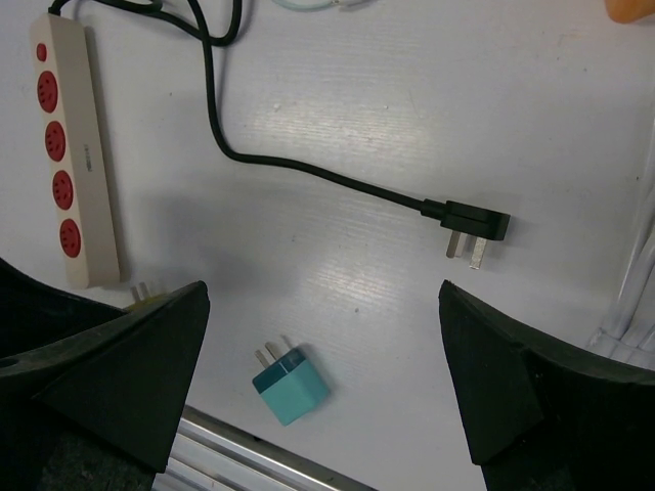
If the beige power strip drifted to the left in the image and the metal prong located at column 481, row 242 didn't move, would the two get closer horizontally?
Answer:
no
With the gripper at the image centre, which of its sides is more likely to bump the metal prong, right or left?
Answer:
right
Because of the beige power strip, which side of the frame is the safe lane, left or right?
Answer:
right
